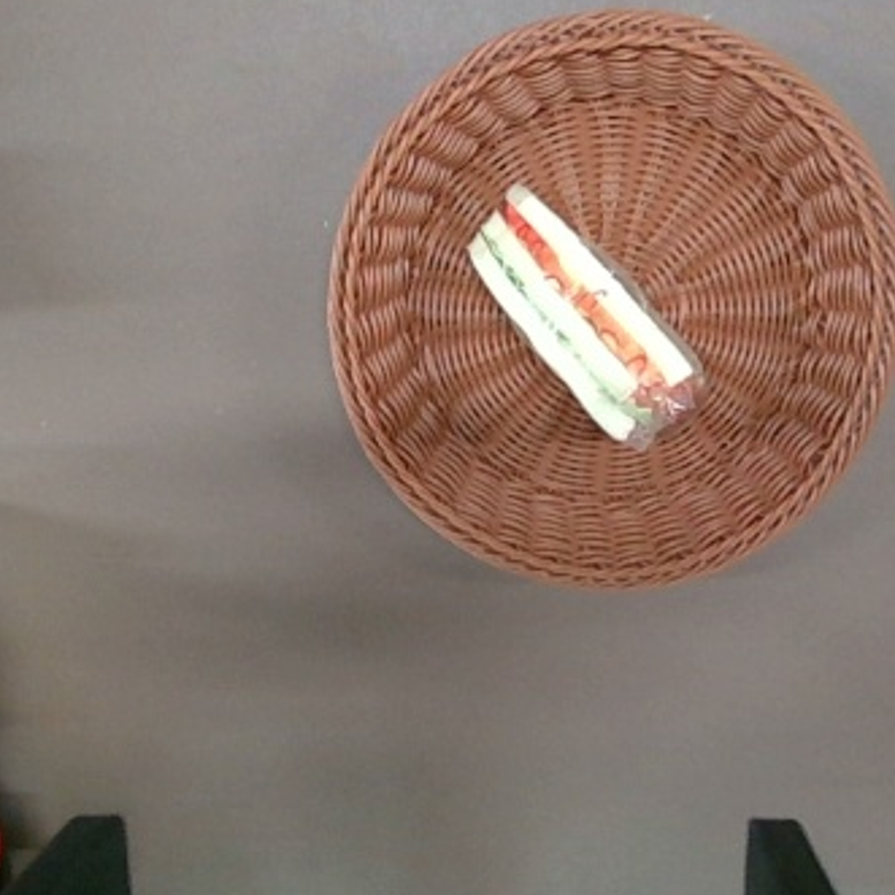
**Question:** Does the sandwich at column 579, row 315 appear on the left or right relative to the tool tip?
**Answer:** right

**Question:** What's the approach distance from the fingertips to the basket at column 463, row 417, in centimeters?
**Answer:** 44.2

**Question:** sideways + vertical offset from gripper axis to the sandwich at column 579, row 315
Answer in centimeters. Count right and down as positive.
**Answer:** [4.1, -8.2]

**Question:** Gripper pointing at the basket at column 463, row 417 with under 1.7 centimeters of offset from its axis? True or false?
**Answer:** false

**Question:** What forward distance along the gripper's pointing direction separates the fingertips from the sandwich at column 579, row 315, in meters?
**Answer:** 0.354

